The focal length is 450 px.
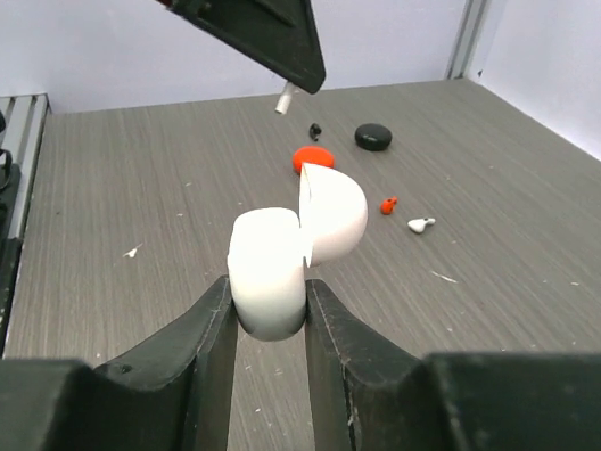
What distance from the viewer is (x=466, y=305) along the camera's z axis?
1.293ft

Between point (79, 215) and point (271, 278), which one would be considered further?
point (79, 215)

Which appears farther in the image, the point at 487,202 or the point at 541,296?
the point at 487,202

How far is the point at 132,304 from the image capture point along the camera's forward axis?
36.5 centimetres

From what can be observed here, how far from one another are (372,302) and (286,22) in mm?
249

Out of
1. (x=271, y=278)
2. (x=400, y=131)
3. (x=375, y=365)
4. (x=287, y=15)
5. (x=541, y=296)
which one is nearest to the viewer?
(x=375, y=365)

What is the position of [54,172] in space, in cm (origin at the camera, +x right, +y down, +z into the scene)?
(-28.7, -6.2, 50.5)

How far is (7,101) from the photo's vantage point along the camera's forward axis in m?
0.622

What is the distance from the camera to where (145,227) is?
1.449 ft

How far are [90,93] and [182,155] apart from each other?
0.243 meters

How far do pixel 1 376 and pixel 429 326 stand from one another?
37.1 centimetres

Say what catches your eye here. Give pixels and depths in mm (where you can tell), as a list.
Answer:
- white case (265, 253): 117 mm
- red case (314, 157)
- lid (330, 216): 120 mm

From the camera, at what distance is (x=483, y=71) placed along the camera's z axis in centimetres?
81.9

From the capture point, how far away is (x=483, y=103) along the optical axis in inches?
28.95

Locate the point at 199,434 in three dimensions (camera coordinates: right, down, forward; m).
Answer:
(-0.017, 0.035, 0.074)

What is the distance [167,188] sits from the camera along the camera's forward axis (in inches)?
19.51

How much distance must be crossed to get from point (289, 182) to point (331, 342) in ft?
1.438

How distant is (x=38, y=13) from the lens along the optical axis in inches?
23.03
